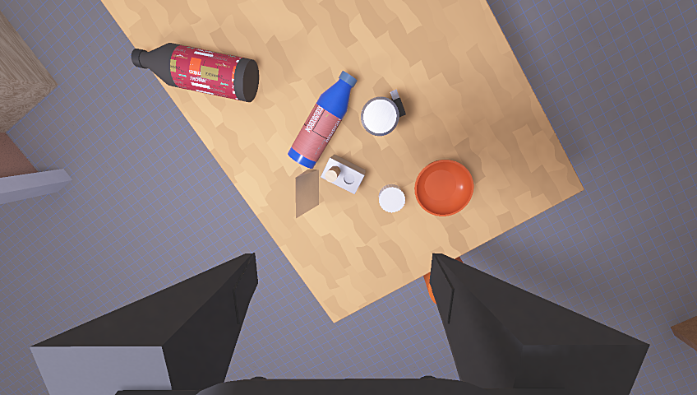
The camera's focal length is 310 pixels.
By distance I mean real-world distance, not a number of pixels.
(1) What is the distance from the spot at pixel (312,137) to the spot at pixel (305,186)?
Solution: 8.3 cm
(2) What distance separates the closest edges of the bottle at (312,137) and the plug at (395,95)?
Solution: 6.0 cm
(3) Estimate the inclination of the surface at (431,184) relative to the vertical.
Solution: 90°
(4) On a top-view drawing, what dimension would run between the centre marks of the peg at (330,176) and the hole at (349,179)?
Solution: 2.7 cm
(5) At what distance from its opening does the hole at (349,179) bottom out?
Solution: 1.1 cm
